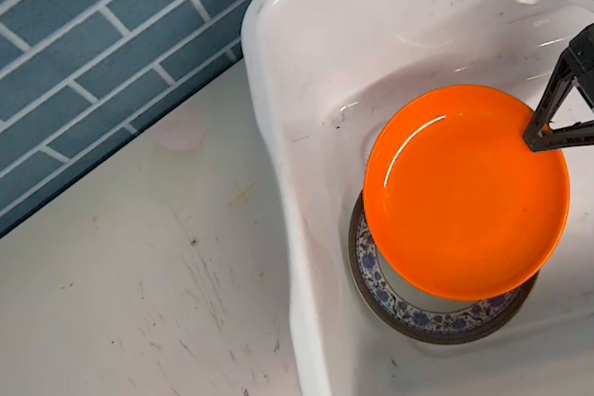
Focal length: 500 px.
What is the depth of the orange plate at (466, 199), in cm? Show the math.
True size ≈ 14.7 cm
Edge pixels: (404, 107), (525, 280)
Size in pixels = sqrt((525 - 404)^2 + (280 - 107)^2) = 211 px
Depth = focal length * true size / size in pixels = 500 * 14.7 / 211 = 34.8 cm
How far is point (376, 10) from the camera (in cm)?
38.5
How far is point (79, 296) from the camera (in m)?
0.465
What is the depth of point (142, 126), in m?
0.522
